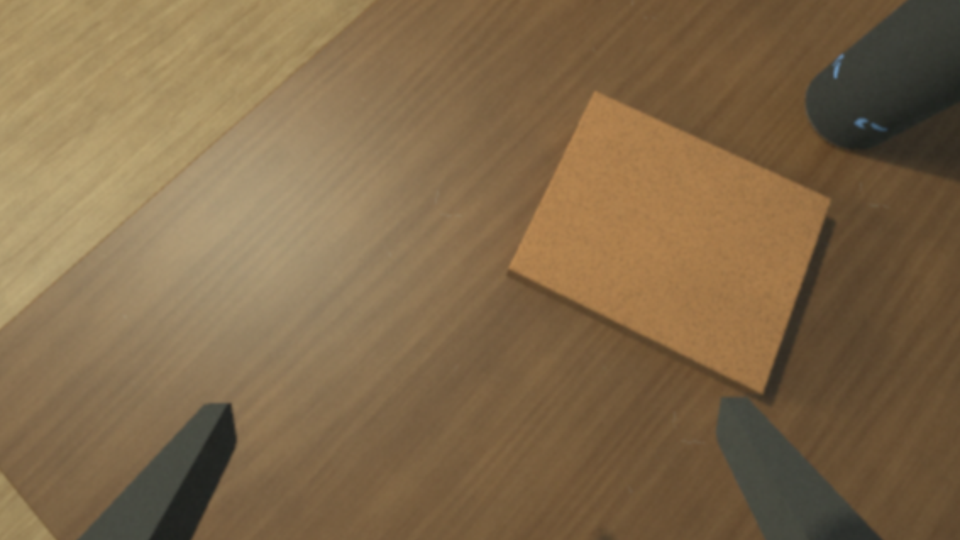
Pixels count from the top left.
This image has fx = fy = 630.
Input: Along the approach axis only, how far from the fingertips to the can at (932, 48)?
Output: That'd be 17.2 cm.
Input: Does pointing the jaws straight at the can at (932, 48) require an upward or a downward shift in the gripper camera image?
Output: It has to go up to point at the can at (932, 48).
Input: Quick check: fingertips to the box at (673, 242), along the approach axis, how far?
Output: That'd be 19.0 cm.
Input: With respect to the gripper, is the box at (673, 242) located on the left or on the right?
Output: I'd say right.
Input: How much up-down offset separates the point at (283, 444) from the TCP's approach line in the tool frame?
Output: Approximately 14.6 cm down.
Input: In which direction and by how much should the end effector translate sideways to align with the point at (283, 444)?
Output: It comes to 9.8 cm to the left.
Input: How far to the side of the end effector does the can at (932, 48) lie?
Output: 19.6 cm to the right, roughly.
